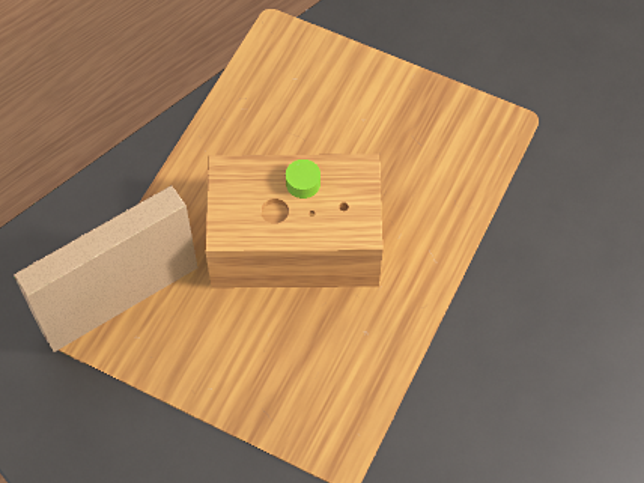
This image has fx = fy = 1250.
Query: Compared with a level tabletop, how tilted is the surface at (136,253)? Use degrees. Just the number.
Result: 90
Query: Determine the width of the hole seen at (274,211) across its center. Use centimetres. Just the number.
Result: 2.1
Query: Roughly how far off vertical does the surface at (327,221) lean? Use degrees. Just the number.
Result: 90
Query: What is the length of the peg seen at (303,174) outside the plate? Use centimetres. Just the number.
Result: 1.4
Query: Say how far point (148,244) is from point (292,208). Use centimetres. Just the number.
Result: 11.2
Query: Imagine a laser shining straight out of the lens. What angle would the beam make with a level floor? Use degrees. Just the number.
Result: 63
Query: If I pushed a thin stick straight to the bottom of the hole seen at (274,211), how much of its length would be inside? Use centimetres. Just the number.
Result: 0.7
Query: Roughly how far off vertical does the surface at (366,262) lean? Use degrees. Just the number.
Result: 0
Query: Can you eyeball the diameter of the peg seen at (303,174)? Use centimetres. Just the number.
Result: 2.6
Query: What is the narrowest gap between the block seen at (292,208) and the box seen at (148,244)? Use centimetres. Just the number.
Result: 1.1
